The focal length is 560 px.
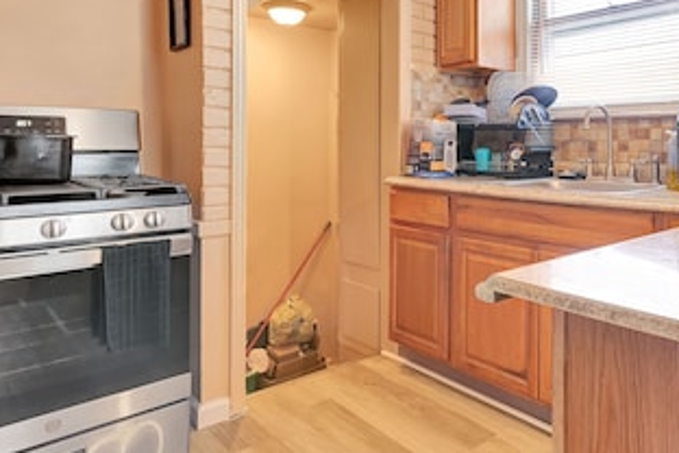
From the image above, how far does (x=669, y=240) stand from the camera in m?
0.99

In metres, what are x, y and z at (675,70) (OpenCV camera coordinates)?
(1.49, -0.68, 2.20)

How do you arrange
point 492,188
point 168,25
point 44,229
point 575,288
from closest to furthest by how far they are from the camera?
point 575,288
point 44,229
point 492,188
point 168,25

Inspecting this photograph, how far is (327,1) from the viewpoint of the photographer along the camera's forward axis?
3573 millimetres

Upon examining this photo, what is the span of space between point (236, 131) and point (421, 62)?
1069mm

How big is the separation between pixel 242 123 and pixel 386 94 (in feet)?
2.76

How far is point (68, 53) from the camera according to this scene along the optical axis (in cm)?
250

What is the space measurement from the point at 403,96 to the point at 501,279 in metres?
2.19

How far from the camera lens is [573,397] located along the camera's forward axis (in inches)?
32.7

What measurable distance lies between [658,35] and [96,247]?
2365 millimetres

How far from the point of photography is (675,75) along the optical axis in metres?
2.21

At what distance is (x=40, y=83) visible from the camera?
246cm

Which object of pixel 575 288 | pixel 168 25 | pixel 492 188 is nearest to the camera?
pixel 575 288

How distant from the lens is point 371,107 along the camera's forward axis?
302cm

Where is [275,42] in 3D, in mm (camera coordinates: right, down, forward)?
(-444, -1389, 4242)

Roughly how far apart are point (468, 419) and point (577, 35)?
73.8 inches

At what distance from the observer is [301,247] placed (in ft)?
14.8

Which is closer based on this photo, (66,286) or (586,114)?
(66,286)

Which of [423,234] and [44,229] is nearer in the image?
[44,229]

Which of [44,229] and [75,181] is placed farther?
[75,181]

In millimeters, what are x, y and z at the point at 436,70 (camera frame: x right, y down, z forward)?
(535, -848, 2935)

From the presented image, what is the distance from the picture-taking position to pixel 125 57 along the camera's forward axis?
2615 mm

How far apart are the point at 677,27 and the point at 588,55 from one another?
46 centimetres
